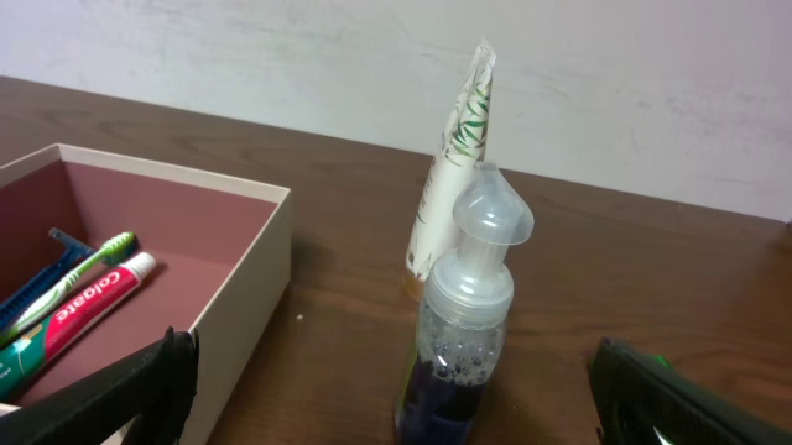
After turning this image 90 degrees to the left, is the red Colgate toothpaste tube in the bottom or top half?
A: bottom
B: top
A
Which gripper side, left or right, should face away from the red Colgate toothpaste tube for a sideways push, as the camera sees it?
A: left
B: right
B
